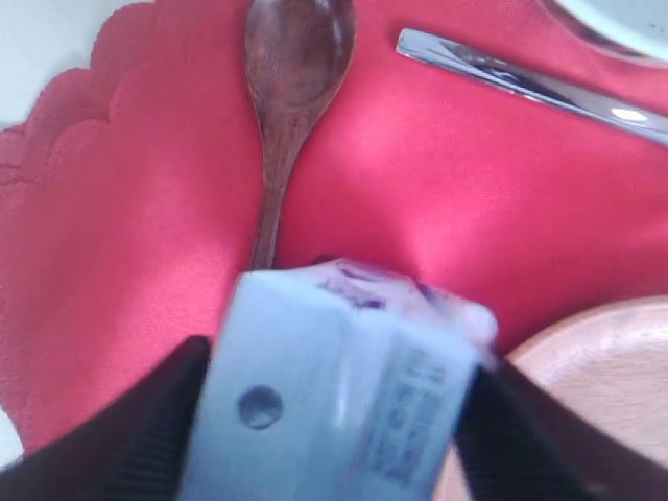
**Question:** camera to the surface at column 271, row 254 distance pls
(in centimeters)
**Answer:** 18.6

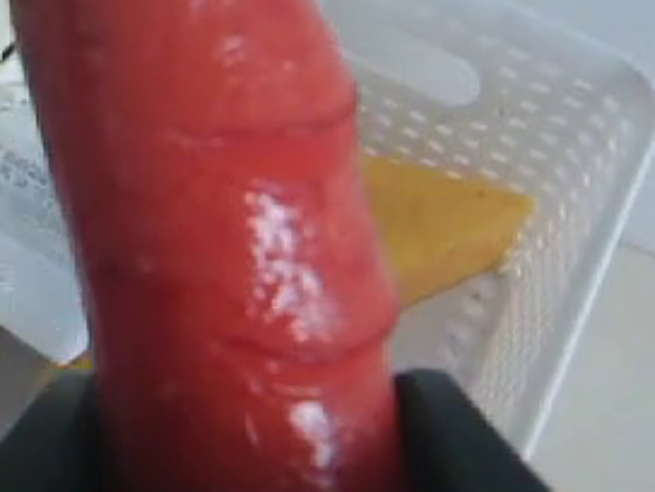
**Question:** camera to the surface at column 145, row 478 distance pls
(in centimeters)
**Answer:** 9.4

